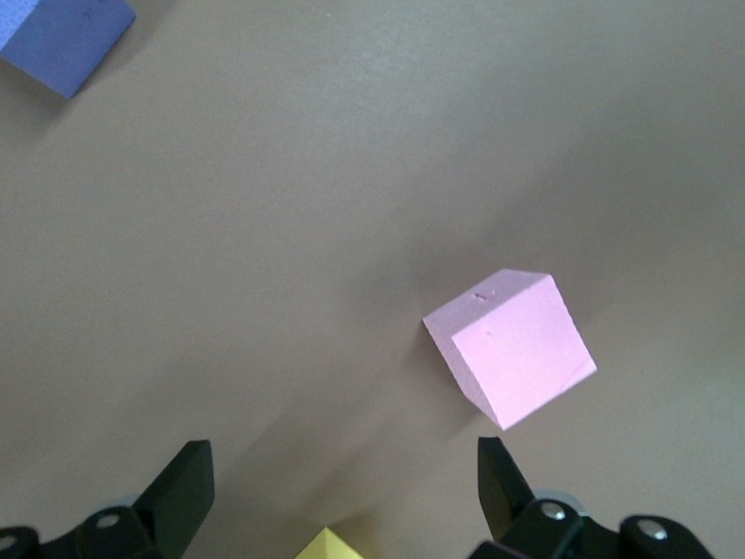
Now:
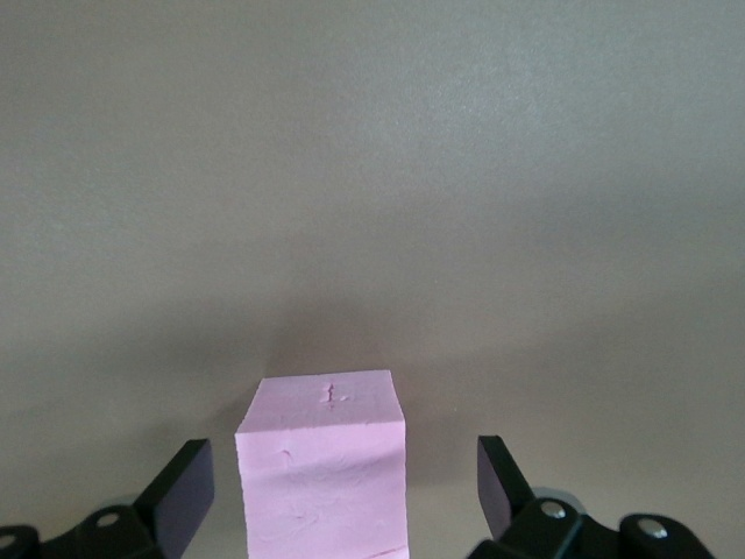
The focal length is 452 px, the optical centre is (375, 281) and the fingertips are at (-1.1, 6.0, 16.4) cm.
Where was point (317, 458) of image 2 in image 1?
[509, 328]
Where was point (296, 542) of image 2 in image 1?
[521, 390]
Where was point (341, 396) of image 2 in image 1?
[491, 292]
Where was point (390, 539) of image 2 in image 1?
[578, 358]
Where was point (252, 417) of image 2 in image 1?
[448, 329]
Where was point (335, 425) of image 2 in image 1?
[509, 300]
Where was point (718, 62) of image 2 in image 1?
out of view
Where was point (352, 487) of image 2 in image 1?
[539, 335]
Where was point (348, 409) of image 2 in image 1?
[505, 292]
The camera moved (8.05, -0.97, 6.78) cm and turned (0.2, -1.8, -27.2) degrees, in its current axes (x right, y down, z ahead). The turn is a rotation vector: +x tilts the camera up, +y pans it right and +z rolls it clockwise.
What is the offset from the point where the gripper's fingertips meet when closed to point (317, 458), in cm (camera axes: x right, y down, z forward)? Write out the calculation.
In image 1: (509, 328)
Lens distortion: small
Corrected for the turn = (509, 328) rotated by (-0.2, 1.8, 27.2) degrees = (487, 390)
Parallax in x = 487 - 317 = 170 px
Pixels from centre = 487 - 375 = 112 px
Depth = (focal length × move right - pixels from centre × move ahead) / parallax = (452 × 8.05 - 112 × 6.78) / 170 = (3638.6 - 759.36) / 170 = 2879.24 / 170 = 16.9 cm
Right of the camera = (x - centre x) × depth / focal length = (317 - 375) × 16.9 / 452 = -2.2 cm
Down from the camera = (y - centre y) × depth / focal length = (458 - 281) × 16.9 / 452 = 6.6 cm
From the fingertips = (right, down, depth) - fingertips = (-2.2, 6.6, 16.9) - (-1.1, 6.0, 16.4) = (-1.1, 0.6, 0.5) cm
Between the fingers? yes
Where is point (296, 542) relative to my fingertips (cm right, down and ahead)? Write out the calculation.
In image 1: (521, 390)
Lens distortion: small
Corrected for the turn = (521, 390) rotated by (-0.2, 1.8, 27.2) degrees = (469, 451)
Parallax in x = 469 - 296 = 173 px
Pixels from centre = 469 - 375 = 94 px
Depth = (focal length × move right - pixels from centre × move ahead) / parallax = (452 × 8.05 - 94 × 6.78) / 173 = (3638.6 - 637.32) / 173 = 3001.28 / 173 = 17.3 cm
Right of the camera = (x - centre x) × depth / focal length = (296 - 375) × 17.3 / 452 = -3.0 cm
Down from the camera = (y - centre y) × depth / focal length = (542 - 281) × 17.3 / 452 = 10.0 cm
From the fingertips = (right, down, depth) - fingertips = (-3.0, 10.0, 17.3) - (-1.1, 6.0, 16.4) = (-1.9, 4.0, 0.9) cm
Between the fingers? no
